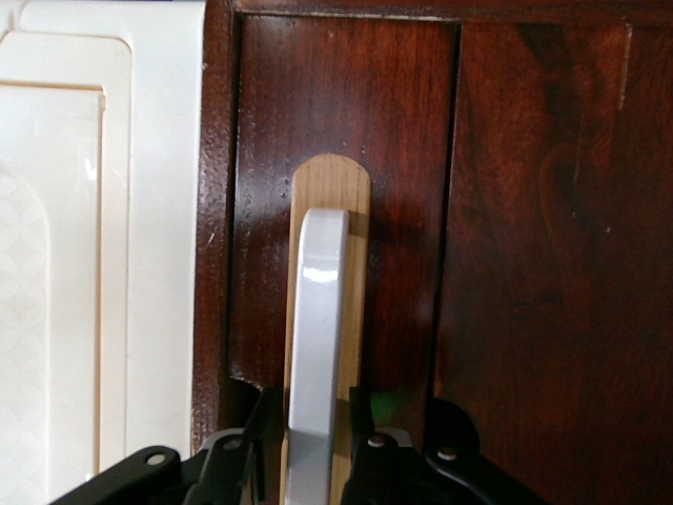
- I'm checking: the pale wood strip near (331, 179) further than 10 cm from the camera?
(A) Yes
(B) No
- (A) Yes
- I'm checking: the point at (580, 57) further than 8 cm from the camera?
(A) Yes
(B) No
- (A) Yes
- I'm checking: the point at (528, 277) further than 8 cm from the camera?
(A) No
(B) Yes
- (B) Yes
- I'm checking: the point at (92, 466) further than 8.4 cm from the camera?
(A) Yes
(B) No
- (A) Yes
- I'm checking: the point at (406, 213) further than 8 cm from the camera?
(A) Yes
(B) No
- (A) Yes
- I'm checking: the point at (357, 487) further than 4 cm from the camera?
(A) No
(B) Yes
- (B) Yes
